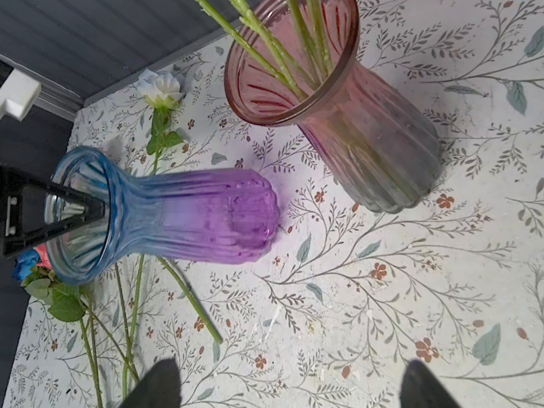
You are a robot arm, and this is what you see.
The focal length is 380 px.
Distance from the end of the fingers to the blue vase at pixel (189, 217), please. Measure in cm. Digits only.

27.6

